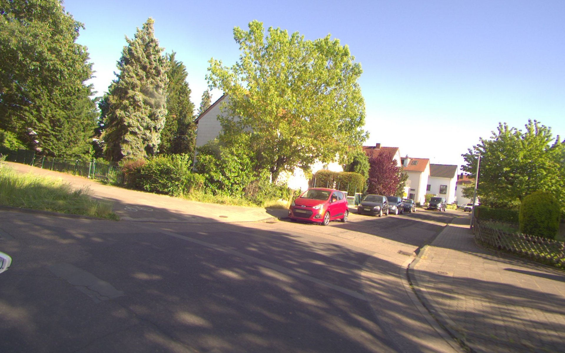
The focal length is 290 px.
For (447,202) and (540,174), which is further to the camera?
(447,202)

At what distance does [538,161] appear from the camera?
1965 centimetres

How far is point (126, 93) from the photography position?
31.7 meters

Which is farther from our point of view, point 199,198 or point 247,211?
point 199,198

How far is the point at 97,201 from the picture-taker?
9.69 meters

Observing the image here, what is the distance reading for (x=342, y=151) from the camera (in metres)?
15.3

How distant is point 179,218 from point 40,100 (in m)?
20.1

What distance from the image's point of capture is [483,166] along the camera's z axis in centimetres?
2283

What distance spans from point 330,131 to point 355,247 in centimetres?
751

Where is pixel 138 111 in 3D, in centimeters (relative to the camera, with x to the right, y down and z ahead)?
(-1541, -744, 3076)

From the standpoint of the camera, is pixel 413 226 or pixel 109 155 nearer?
pixel 413 226

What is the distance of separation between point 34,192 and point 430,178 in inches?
2884

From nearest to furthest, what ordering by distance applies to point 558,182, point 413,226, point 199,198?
point 199,198, point 413,226, point 558,182

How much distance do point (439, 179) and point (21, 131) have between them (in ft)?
237

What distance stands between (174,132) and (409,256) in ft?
118

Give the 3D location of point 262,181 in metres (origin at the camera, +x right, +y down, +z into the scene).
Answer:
(-1.18, -0.16, 16.43)

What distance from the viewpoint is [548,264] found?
7825 mm

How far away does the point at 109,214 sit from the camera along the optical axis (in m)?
8.21

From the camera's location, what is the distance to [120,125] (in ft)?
104

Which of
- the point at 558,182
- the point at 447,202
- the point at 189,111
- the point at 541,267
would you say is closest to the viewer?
the point at 541,267

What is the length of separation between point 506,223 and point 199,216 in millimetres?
18247

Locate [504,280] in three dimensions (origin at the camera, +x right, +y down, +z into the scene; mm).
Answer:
(4851, 2025, 6381)

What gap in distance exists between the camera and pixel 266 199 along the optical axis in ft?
49.1
